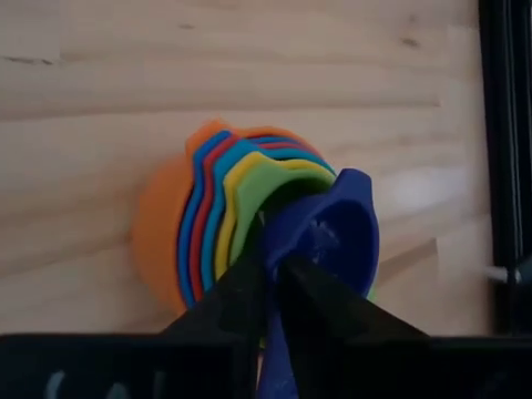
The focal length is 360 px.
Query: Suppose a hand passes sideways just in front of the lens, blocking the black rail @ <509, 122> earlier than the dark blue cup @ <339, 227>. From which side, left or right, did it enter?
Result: right
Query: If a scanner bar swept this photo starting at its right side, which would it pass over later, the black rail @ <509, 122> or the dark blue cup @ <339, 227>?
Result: the dark blue cup
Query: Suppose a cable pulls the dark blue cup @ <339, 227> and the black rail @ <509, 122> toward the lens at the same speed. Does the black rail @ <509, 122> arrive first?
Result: no
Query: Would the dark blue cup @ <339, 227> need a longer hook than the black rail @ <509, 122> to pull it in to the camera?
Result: no
